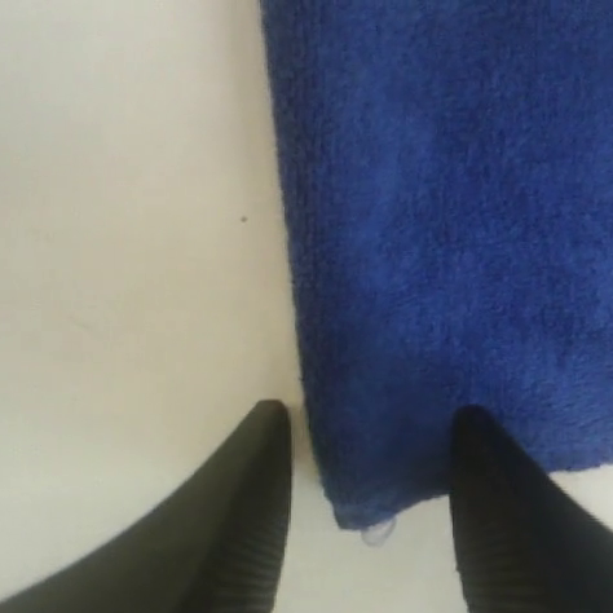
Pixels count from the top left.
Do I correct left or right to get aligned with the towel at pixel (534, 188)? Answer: Right.
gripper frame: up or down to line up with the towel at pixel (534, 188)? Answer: Up.
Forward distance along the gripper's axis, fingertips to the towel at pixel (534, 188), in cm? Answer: About 2.3 cm.
